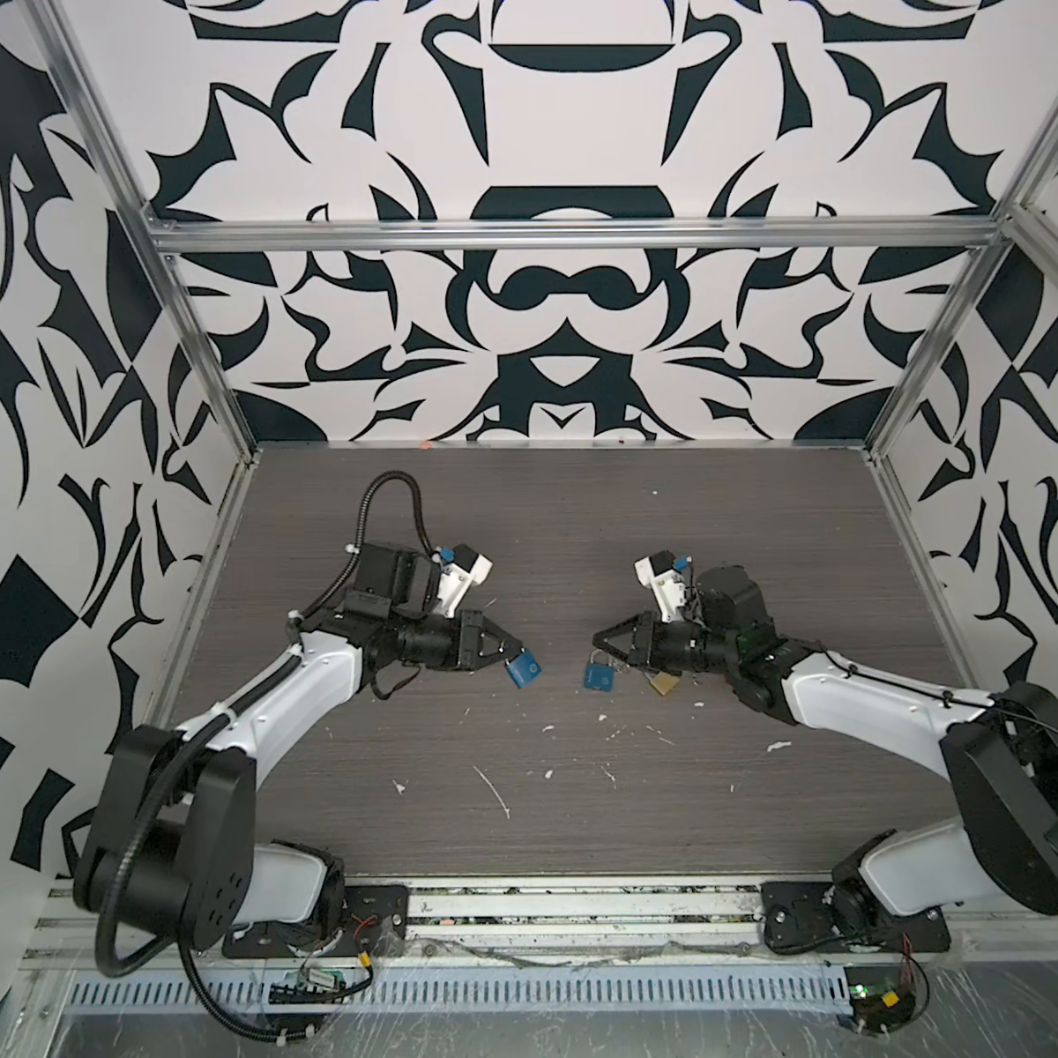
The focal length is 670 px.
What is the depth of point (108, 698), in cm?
90.4
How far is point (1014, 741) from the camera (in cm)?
50.2
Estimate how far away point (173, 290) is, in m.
1.01
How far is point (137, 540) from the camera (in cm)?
96.3
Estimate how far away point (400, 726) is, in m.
0.91
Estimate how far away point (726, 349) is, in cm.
113.7
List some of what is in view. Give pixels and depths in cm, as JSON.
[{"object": "white slotted cable duct", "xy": [581, 989], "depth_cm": 71.9}]
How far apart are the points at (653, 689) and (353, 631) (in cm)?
47.3
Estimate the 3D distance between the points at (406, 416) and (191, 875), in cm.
91.0
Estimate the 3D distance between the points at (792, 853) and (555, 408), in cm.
79.0
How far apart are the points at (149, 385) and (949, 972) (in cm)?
125.1
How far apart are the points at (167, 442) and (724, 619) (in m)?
0.88
